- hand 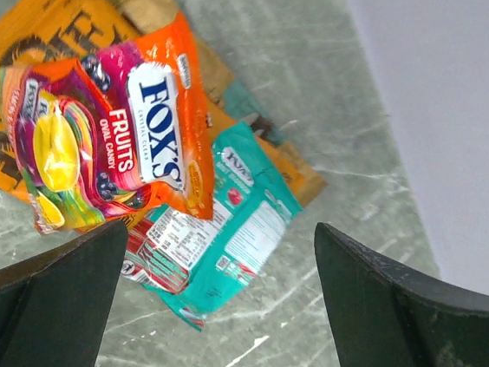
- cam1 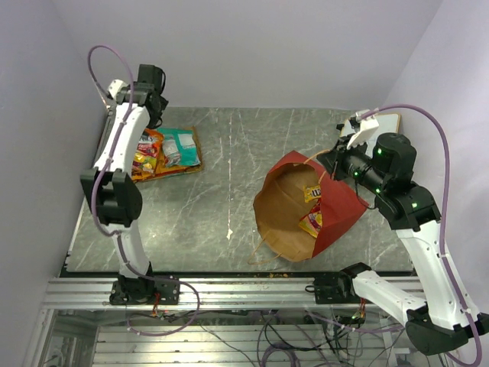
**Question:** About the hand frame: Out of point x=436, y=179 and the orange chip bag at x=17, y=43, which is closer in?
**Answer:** the orange chip bag at x=17, y=43

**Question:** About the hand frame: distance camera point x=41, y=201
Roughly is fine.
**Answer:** 23cm

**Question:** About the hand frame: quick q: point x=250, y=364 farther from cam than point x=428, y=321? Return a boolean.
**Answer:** true

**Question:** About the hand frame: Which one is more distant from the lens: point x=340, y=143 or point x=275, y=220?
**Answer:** point x=340, y=143

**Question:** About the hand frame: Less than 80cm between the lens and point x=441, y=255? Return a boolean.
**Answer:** true

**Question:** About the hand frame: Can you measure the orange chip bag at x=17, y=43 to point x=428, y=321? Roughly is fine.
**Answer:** 29cm

